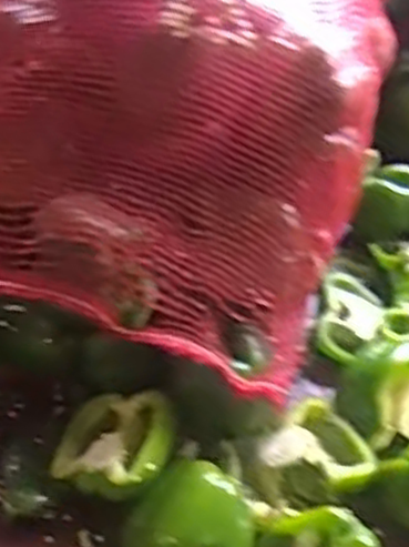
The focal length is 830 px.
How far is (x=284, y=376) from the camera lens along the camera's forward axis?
0.608 m

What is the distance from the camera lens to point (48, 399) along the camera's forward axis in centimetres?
65.3

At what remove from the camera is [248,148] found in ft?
1.912

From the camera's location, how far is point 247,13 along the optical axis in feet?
1.976

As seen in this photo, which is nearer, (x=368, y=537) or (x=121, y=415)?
(x=368, y=537)

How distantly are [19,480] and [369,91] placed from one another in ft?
1.255

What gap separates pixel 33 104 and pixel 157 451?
25.0 centimetres

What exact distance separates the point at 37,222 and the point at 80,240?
4.4cm

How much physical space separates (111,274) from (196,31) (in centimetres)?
17.0

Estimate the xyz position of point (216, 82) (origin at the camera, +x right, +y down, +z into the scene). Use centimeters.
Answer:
(0.7, -12.6, 57.6)

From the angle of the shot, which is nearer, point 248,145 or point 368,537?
point 368,537

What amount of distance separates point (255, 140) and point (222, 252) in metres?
0.078

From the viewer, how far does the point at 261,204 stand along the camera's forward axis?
0.589 metres

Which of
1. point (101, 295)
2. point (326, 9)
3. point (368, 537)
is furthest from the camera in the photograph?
point (326, 9)

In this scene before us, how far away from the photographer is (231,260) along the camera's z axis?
0.583 metres

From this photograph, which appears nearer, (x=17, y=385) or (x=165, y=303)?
(x=165, y=303)

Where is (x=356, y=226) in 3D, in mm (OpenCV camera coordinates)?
(148, -44, 843)

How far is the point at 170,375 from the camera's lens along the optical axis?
0.604 metres

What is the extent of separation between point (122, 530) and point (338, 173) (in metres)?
0.297

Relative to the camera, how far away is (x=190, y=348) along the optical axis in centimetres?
56.2

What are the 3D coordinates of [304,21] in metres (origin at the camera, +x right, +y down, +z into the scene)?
(0.067, -0.172, 0.605)

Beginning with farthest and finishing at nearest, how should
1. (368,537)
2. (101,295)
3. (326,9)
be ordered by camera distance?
(326,9) → (101,295) → (368,537)

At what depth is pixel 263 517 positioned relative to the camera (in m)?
0.553
